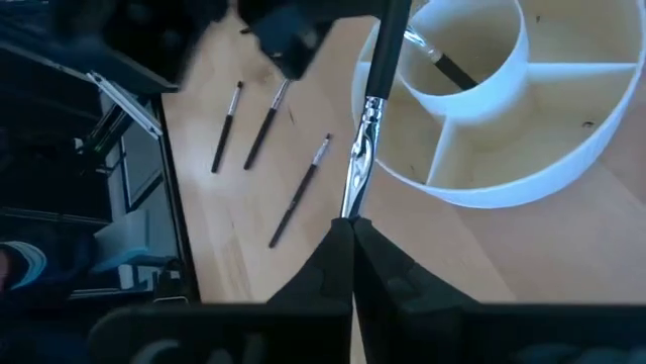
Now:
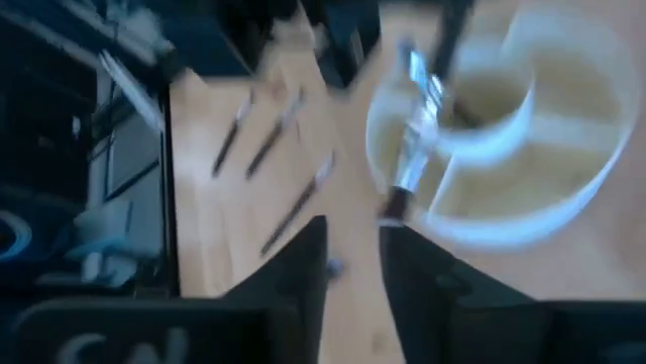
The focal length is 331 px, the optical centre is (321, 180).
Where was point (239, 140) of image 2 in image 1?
[235, 129]
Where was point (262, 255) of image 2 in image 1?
[272, 249]
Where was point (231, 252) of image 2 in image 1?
[243, 247]
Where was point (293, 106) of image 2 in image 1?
[282, 88]
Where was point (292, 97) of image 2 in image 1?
[279, 79]
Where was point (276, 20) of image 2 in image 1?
moved
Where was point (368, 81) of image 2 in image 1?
[355, 47]
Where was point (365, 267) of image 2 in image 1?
hidden
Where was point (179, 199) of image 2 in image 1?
[186, 201]
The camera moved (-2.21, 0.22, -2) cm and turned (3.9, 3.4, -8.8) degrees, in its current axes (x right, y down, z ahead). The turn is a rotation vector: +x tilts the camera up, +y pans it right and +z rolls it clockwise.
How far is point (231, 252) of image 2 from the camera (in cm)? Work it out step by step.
In image 1: (243, 247)
Lens distortion: small
Without the rotation = (243, 247) rotated by (-3.9, -3.4, 8.8) degrees = (209, 257)
Disparity in x = 209 - 231 = -22 px
Pixels from centre = 209 - 321 = -112 px
Depth = (focal length * move right - pixels from centre * move ahead) / disparity = (331 * (-2.21) - (-112) * (-2)) / (-22) = (-731.51 - 224) / (-22) = -955.51 / (-22) = 43.4 cm
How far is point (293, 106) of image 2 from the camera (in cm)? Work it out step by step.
In image 1: (282, 88)
Lens distortion: small
Without the rotation = (282, 88) rotated by (-3.9, -3.4, 8.8) degrees = (276, 105)
Disparity in x = 276 - 293 = -17 px
Pixels from centre = 276 - 321 = -45 px
Depth = (focal length * move right - pixels from centre * move ahead) / disparity = (331 * (-2.21) - (-45) * (-2)) / (-17) = (-731.51 - 90) / (-17) = -821.51 / (-17) = 48.3 cm
